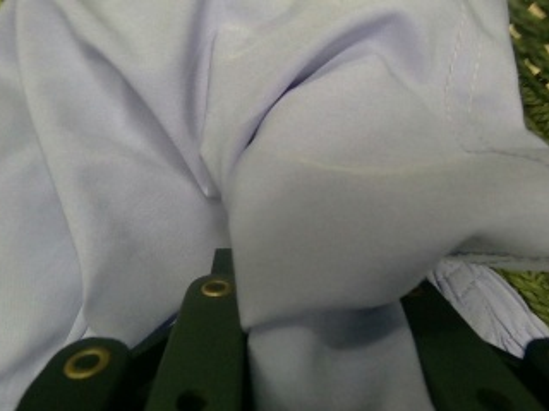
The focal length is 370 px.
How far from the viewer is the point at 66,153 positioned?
122 mm

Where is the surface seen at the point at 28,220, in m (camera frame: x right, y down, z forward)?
(-0.088, 0.005, 0.128)

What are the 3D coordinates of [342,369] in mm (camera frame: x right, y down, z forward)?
(11, 27, 62)

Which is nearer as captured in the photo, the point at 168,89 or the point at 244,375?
the point at 244,375

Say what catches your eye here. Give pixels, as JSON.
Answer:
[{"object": "cloth", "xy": [321, 232]}]

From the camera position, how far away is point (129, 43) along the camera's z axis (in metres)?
0.12

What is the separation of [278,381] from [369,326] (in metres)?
0.02

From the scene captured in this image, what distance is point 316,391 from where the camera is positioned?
6.0 centimetres

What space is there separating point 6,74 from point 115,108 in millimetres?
46

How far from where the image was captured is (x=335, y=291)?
66 millimetres

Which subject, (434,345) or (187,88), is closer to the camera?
(434,345)

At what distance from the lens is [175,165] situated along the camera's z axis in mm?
124

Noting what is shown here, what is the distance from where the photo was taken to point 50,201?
0.13 m

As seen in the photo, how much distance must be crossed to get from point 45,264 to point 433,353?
122 mm

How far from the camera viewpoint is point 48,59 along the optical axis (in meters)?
0.12

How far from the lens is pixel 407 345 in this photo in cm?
6.5

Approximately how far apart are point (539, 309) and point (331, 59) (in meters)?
0.13
